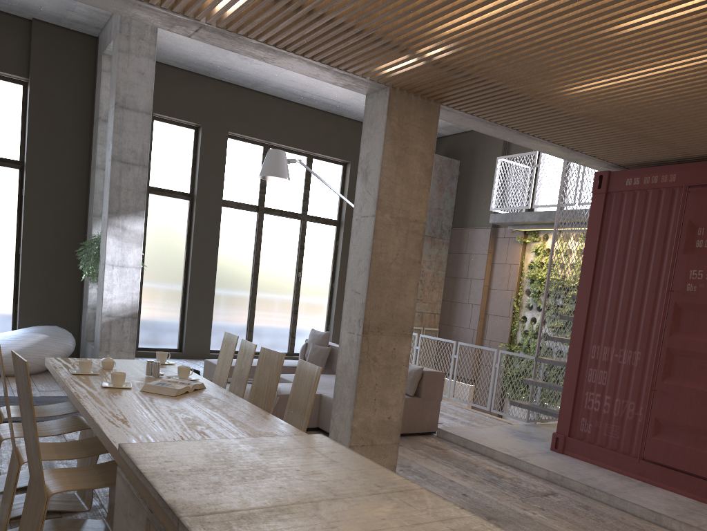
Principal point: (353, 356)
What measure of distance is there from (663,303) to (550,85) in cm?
266

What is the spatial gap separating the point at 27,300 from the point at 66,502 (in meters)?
6.58

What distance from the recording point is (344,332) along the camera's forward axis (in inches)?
202

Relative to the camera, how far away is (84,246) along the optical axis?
906 cm

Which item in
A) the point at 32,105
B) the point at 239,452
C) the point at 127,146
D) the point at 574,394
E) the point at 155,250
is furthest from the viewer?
the point at 155,250

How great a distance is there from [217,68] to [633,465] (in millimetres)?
9023

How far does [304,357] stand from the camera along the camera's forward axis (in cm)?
923

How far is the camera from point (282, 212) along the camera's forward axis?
12.2 meters

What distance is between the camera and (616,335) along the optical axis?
20.7ft

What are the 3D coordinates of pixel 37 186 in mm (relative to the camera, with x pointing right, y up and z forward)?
(-4905, 2644, 9403)

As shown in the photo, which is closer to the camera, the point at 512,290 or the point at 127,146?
the point at 127,146

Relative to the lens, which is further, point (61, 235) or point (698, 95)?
point (61, 235)

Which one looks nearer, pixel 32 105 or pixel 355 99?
pixel 32 105

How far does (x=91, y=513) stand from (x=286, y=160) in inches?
225

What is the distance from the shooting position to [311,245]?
501 inches

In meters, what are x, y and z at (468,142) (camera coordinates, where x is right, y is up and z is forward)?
(2.37, 4.41, 12.46)

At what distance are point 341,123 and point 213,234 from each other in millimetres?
3610

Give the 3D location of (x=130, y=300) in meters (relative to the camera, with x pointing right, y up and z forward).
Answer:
(-3.25, 0.82, 8.80)

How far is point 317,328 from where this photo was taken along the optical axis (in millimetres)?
13118

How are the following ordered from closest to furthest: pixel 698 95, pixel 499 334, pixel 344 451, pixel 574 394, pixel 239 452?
pixel 239 452, pixel 344 451, pixel 698 95, pixel 574 394, pixel 499 334

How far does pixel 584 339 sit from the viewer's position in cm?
662

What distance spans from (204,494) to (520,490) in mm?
4120

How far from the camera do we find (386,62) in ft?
13.8
